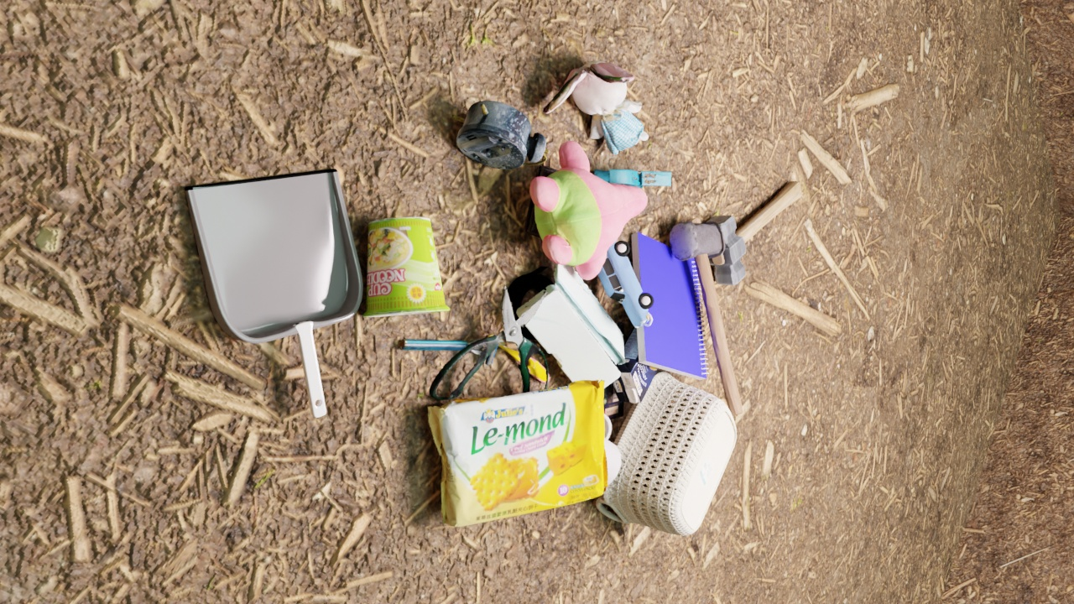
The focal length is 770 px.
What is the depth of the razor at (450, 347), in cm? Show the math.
Edge pixels: (398, 345), (497, 345)
Real span across the line of sight ~ 12.5 cm
Span in the image = 497 - 398 = 99 px
Depth = focal length * real span / span in the image = 770 * 12.5 / 99 = 97.2 cm
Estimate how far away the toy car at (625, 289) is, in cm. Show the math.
Edge pixels: (610, 246), (647, 326)
Real span across the line of sight ~ 13.0 cm
Span in the image = sqrt((647 - 610)**2 + (326 - 246)**2) = 88 px
Depth = focal length * real span / span in the image = 770 * 13.0 / 88 = 113.8 cm
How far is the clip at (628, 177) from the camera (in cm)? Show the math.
Edge pixels: (595, 174), (672, 178)
Real span across the line of sight ~ 11.4 cm
Span in the image = sqrt((672 - 595)**2 + (178 - 174)**2) = 77 px
Depth = focal length * real span / span in the image = 770 * 11.4 / 77 = 114.0 cm
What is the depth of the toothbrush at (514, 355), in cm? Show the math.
Edge pixels: (501, 341), (548, 381)
Real span across the line of sight ~ 8.6 cm
Span in the image = sqrt((548 - 501)**2 + (381 - 341)**2) = 62 px
Depth = focal length * real span / span in the image = 770 * 8.6 / 62 = 106.8 cm
